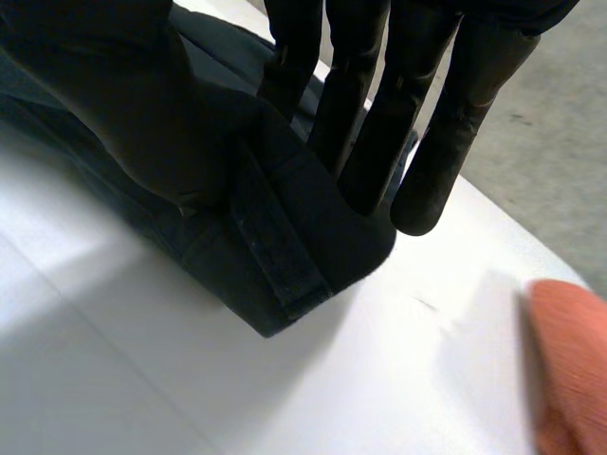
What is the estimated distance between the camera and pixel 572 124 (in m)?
0.487

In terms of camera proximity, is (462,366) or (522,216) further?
(522,216)

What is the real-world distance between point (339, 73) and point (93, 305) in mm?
115

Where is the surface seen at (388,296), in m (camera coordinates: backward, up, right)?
(-0.221, -0.042, 0.052)

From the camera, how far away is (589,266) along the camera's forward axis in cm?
53.6

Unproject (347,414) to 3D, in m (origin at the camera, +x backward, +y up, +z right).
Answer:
(-0.149, -0.076, 0.019)

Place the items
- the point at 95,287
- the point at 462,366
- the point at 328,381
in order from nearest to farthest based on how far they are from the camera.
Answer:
the point at 95,287 < the point at 328,381 < the point at 462,366

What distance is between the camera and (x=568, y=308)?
255 millimetres

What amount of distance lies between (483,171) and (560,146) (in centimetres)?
9.9

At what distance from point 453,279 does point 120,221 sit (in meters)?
0.236

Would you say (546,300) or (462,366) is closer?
(462,366)

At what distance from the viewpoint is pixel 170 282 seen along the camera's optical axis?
146 millimetres

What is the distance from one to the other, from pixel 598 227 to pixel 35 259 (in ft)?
2.094

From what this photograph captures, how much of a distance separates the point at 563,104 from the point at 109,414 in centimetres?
58.9

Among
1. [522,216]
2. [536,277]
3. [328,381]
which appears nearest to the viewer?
[328,381]

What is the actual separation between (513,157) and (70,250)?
564mm

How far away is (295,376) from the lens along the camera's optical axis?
14.8 centimetres

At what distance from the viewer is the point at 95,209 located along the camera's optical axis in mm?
152

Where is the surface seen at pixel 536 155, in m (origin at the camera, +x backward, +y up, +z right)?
(-0.517, 0.096, 0.329)

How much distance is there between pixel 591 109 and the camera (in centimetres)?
47.4

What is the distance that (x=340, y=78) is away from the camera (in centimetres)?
13.1

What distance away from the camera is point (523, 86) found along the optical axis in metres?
0.496

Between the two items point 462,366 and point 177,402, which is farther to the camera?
point 462,366
